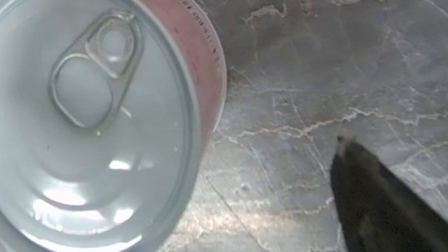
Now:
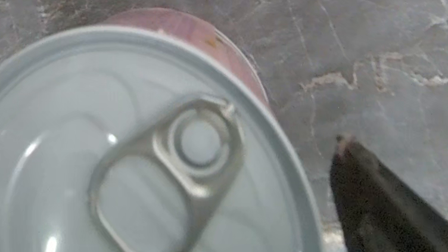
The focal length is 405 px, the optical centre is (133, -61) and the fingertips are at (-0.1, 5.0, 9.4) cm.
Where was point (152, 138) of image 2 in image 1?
[84, 45]
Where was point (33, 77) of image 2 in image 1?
[8, 16]
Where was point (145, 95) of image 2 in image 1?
[78, 17]
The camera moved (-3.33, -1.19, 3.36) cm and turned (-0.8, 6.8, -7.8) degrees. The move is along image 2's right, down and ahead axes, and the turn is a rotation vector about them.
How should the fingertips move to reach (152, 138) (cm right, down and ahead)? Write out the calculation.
Same point in image 1: (84, 45)
Lens distortion: small
Without the rotation = (84, 45) rotated by (0.8, -6.8, 7.8) degrees = (21, 30)
Disparity in x = 21 − 152 = -131 px
Pixels from centre = 21 − 133 = -112 px
Depth = (focal length × move right − pixels from centre × move ahead) / disparity = (405 × (-3.33) − (-112) × 3.36) / (-131) = (-1348.65 − (-376.32)) / (-131) = -972.33 / (-131) = 7.4 cm
Right of the camera ≈ 0.4 cm
Down from the camera ≈ 3.4 cm
Offset = (right, down, depth) − fingertips = (0.4, 3.4, 7.4) − (-0.1, 5.0, 9.4) = (0.5, -1.6, -2.0) cm
Between the fingers? no
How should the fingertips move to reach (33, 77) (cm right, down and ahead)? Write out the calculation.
Same point in image 1: (8, 16)
Lens distortion: small
Without the rotation = (8, 16) rotated by (0.8, -6.8, 7.8) degrees = (-56, -8)
Disparity in x = -56 − 33 = -89 px
Pixels from centre = -56 − 133 = -189 px
Depth = (focal length × move right − pixels from centre × move ahead) / disparity = (405 × (-3.33) − (-189) × 3.36) / (-89) = (-1348.65 − (-635.04)) / (-89) = -713.61 / (-89) = 8.0 cm
Right of the camera = (x − centre x) × depth / focal length = (33 − 133) × 8.0 / 405 = -2.0 cm
Down from the camera = (y − centre y) × depth / focal length = (77 − (-61)) × 8.0 / 405 = 2.7 cm
Offset = (right, down, depth) − fingertips = (-2.0, 2.7, 8.0) − (-0.1, 5.0, 9.4) = (-1.9, -2.3, -1.4) cm
Between the fingers? no
